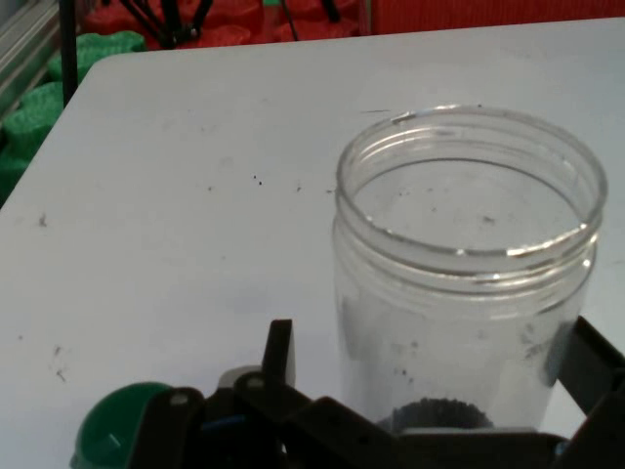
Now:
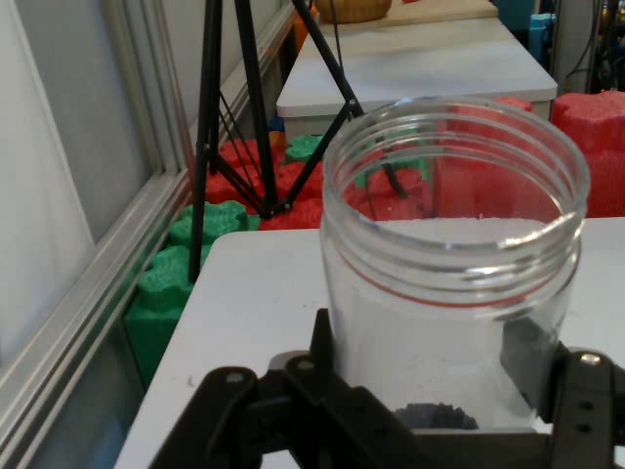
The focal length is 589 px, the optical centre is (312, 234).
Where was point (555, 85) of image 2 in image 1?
out of view
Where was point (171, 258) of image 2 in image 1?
[46, 95]
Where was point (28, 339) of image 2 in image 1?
out of view
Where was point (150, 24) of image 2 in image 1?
out of view
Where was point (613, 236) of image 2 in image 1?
[581, 37]
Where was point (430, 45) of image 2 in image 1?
out of view
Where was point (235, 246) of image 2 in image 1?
[119, 70]
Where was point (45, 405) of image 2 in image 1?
out of view
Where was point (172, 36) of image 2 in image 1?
out of view
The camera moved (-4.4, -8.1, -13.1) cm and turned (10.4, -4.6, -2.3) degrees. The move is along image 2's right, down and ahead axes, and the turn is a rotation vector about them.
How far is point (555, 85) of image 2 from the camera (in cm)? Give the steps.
In image 1: out of view, so can't triangulate
Estimated depth ~ 127.7 cm
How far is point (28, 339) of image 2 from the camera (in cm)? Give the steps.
In image 1: out of view, so can't triangulate
Estimated depth ~ 69.8 cm
